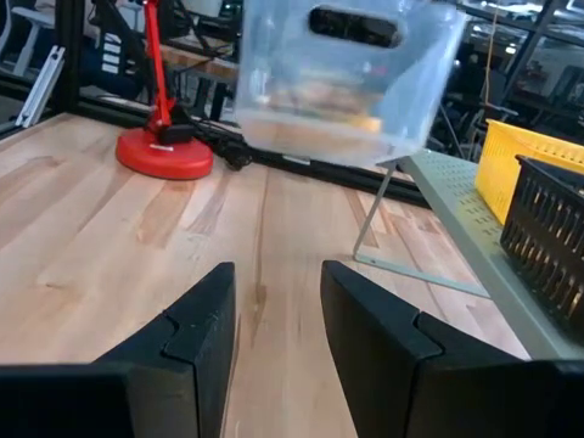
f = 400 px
How far must the arm move sideways so the gripper is aligned with the basket seen at (572, 231)? Reply in plain English. Answer: Estimate: 0.129 meters to the right.
How far is the basket seen at (572, 231) from me, looking through this camera? Reply in plain English. Answer: Maybe 0.170 meters.
